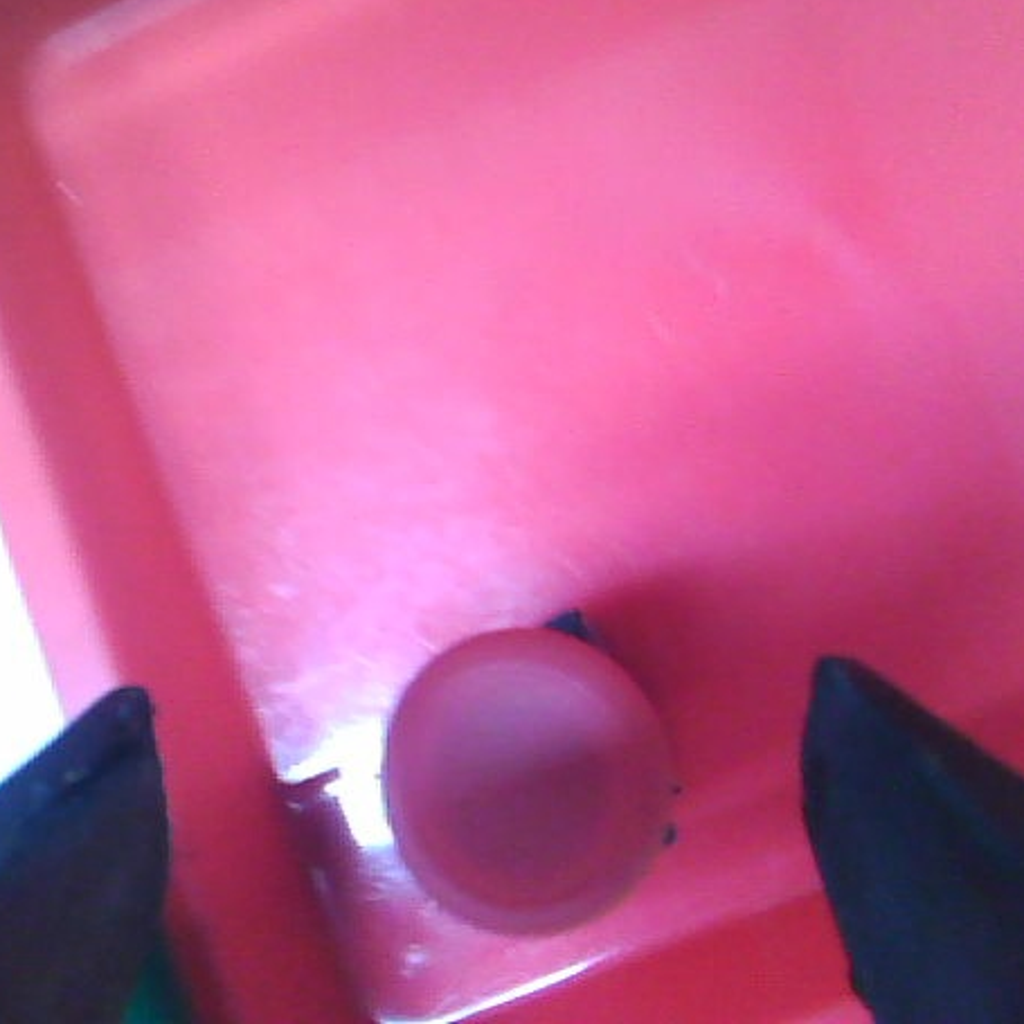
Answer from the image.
Going by the photo, to move the red tray at pixel (705, 282) to where the red button at pixel (527, 779) is, would you go right or left?
a: left
b: right
a
With an aperture of 1.6cm, is the gripper too narrow for the red button at pixel (527, 779)?
a: Yes
b: No
a
As seen in the frame, should the red tray at pixel (705, 282) be carried up or down to reach the red button at pixel (527, 779)?
a: down
b: up
a
Would carrying the red button at pixel (527, 779) to the red tray at pixel (705, 282) move it farther from the camera or closer to the camera?
a: closer
b: farther
b
